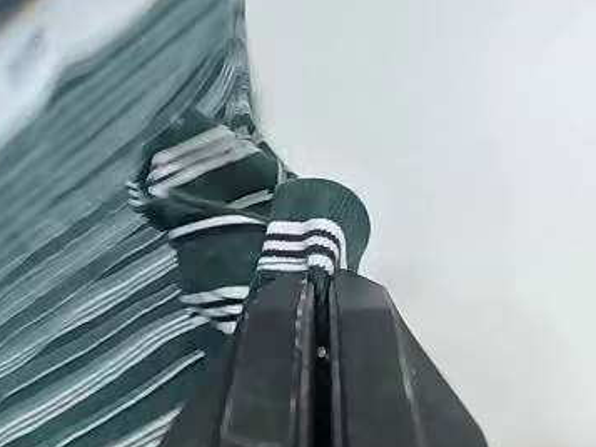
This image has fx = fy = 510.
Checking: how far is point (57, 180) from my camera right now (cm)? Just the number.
33.5

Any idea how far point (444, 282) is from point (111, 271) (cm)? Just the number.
16.6

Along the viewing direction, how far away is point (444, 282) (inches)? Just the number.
5.3

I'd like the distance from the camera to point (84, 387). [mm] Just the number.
200

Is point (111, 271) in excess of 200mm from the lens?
Yep

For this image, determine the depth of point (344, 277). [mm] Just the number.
84

